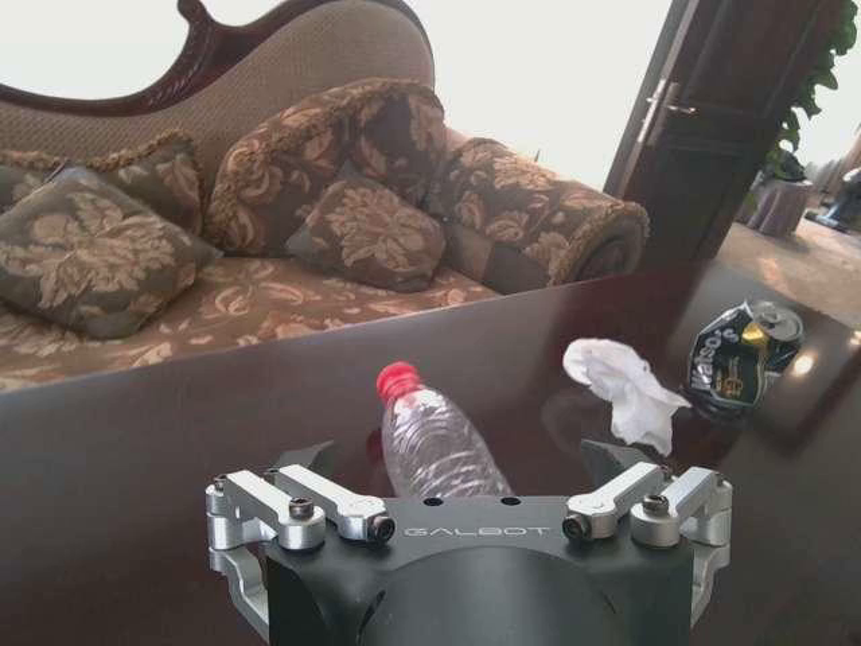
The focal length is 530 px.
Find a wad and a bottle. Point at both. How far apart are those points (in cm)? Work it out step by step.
Wad: at (618, 385), depth ≈ 45.3 cm
Bottle: at (433, 447), depth ≈ 30.9 cm
Gap in the image plane ≈ 16.0 cm
Depth gap = 45.3 - 30.9 = 14.4 cm
Total distance = √(gap in the image plane² + depth gap²) = √(16.0² + 14.4²) = 21.5 cm
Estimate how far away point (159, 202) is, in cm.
124.7
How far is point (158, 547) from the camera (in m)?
0.285
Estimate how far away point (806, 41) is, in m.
2.107
